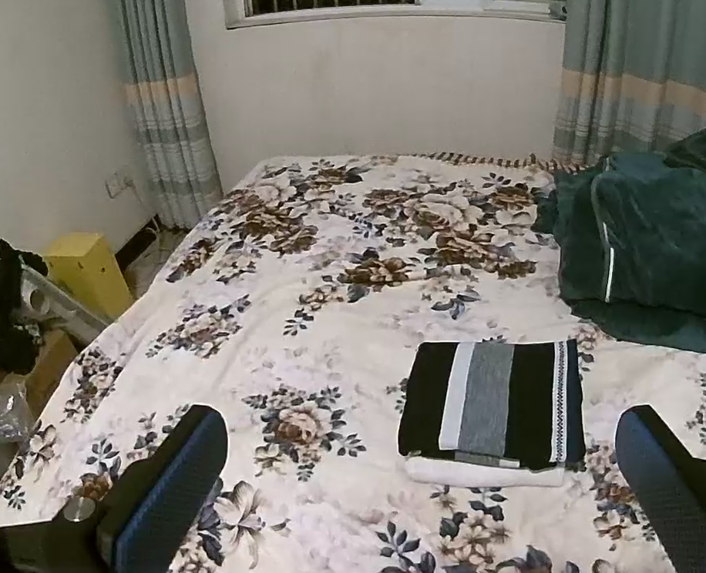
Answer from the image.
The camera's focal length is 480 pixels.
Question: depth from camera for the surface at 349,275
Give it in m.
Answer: Estimated at 1.136 m.

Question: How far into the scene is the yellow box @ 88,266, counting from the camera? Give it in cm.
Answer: The depth is 164.5 cm.

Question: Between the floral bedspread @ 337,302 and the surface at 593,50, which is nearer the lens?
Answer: Should be the floral bedspread @ 337,302.

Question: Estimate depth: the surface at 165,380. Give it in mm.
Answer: 929 mm, roughly.

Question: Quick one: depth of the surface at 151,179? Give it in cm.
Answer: That's 219.2 cm.

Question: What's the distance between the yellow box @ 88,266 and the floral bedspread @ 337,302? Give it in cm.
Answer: Around 116.4 cm.

